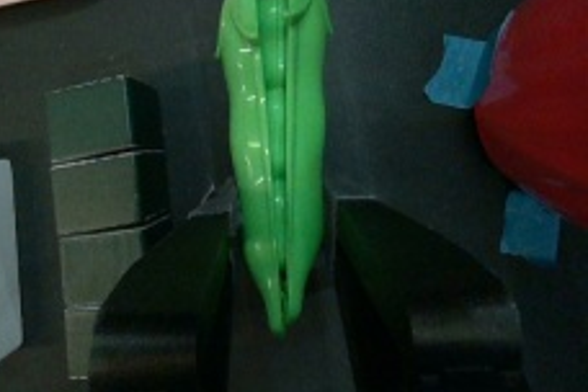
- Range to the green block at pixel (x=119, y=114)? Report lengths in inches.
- Looks like 6.3 inches.
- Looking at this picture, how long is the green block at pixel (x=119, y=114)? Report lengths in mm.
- Roughly 44 millimeters at its longest.
